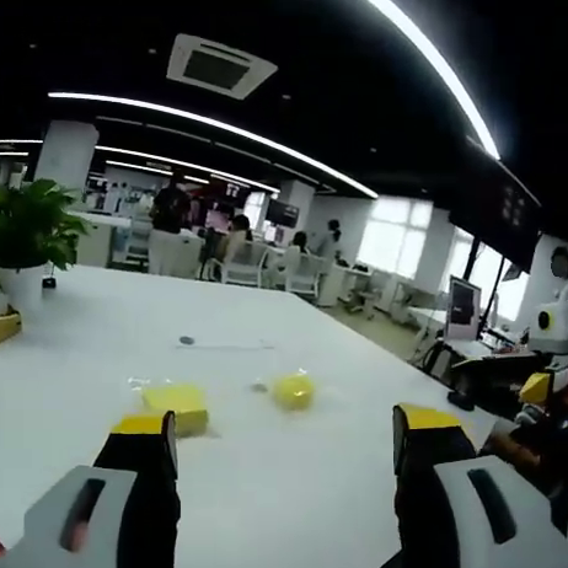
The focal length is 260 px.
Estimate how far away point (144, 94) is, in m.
2.59
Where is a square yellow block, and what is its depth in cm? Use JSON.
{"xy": [185, 398], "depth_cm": 34.6}
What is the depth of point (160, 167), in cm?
527.7
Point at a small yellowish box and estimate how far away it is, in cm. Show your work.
Pixel: (294, 390)
Opposite edges: (273, 391), (314, 391)
Apparent size = 314 - 273 = 41 px
True size ≈ 7.7 cm
Distance = focal length · true size / apparent size = 260 · 7.7 / 41 = 48.8 cm
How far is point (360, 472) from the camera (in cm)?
32.0
